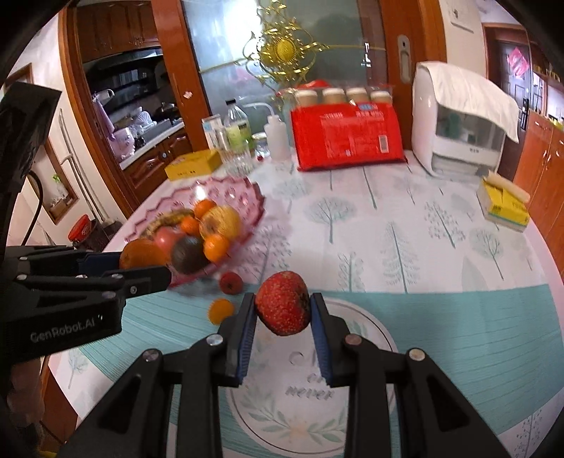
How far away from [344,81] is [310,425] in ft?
2.542

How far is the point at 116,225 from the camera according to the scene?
3.989 feet

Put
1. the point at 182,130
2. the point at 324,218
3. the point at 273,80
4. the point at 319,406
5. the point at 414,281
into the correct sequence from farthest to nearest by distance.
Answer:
1. the point at 182,130
2. the point at 273,80
3. the point at 324,218
4. the point at 414,281
5. the point at 319,406

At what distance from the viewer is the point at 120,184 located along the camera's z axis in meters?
1.004

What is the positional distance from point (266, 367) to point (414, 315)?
198 mm

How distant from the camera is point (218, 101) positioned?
0.611m

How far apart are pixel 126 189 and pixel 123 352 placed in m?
1.201

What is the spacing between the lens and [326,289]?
0.285 m

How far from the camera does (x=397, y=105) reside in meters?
0.471

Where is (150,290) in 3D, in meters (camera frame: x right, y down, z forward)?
(-0.088, 0.032, 0.122)

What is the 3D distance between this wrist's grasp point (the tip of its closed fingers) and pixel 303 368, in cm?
14.0

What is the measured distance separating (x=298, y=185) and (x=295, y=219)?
122 millimetres

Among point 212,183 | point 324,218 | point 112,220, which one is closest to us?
point 324,218

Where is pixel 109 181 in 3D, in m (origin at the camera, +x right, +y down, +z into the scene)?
(-1.050, -0.369, 0.949)

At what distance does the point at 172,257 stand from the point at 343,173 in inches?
16.37

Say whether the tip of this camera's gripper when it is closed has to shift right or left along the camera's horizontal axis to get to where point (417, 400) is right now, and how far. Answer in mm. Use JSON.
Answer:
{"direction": "right", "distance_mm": 38}

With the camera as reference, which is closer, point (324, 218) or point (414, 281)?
point (414, 281)

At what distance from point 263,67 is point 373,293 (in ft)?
2.269

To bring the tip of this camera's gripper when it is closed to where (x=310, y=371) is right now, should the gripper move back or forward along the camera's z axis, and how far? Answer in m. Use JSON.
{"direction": "forward", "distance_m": 0.083}

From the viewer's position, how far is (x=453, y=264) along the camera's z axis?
0.875 ft

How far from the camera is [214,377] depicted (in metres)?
0.060

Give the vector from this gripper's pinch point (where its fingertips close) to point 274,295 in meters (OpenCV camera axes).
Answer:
(-0.005, -0.011, -0.025)

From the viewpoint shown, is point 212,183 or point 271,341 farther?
point 212,183

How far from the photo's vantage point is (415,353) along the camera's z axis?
6.0 cm

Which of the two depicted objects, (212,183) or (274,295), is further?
(212,183)

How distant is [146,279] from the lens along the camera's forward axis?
0.116 meters

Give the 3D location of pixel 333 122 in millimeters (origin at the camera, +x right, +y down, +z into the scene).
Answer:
(118, -280, 435)
